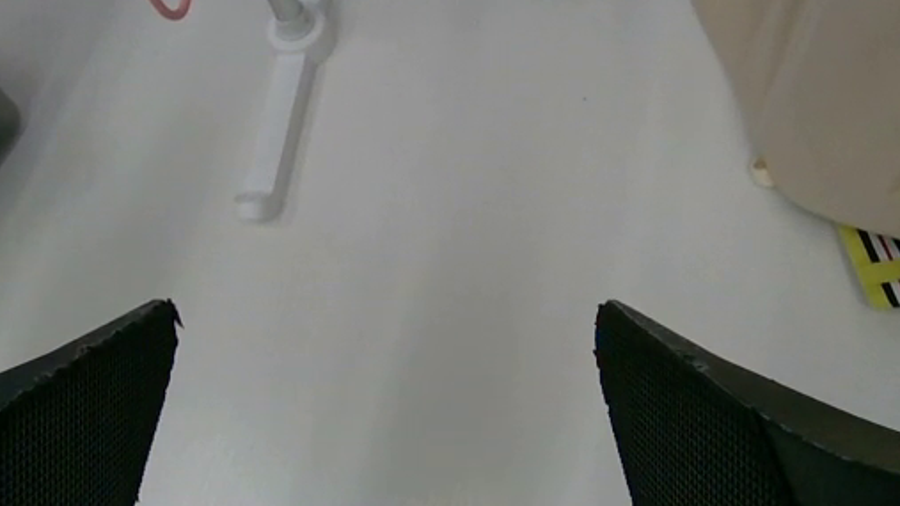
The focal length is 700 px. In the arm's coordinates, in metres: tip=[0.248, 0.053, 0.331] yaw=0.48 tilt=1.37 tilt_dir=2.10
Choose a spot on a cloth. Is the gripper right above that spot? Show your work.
Cloth: pixel (829, 2)
Spot straight below the gripper: (522, 492)
Error right in the image ≈ 0.192 m
Error up in the image ≈ 0.212 m
Image right, in the arm's axes = (cos(yaw), sin(yaw)) = (cos(0.48), sin(0.48)) = (0.887, 0.462)
Image up, in the arm's axes = (-sin(yaw), cos(yaw)) = (-0.462, 0.887)
Move = error right * image right + error up * image up = 0.192 * (0.887, 0.462) + 0.212 * (-0.462, 0.887) = (0.072, 0.277) m
Target = tip + move = (0.248, 0.053) + (0.072, 0.277) = (0.320, 0.330) m
Distance to move = sqrt(0.072^2 + 0.277^2) = 0.286 m
Lined up (within 0.02 m)? 0.286 >= 0.02, so no
